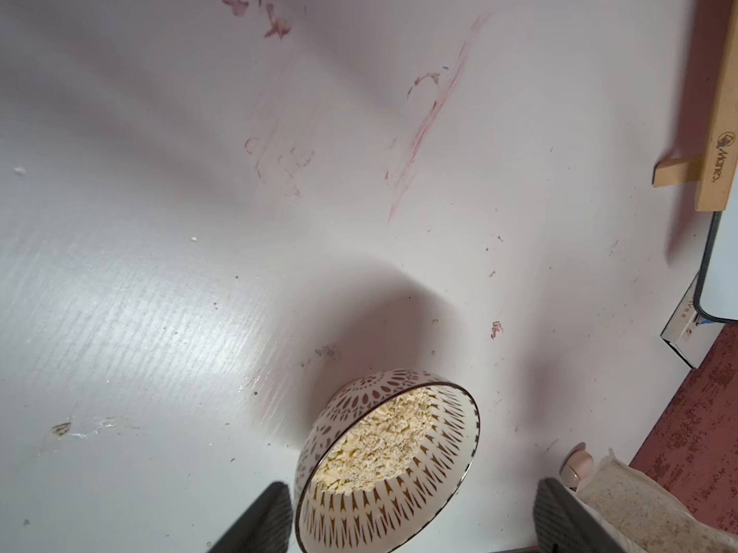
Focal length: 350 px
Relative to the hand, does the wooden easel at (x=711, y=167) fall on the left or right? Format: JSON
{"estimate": "right"}

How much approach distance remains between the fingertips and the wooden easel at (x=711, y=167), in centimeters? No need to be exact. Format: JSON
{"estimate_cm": 23}

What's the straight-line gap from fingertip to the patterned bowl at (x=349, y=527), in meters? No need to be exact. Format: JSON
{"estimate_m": 0.15}

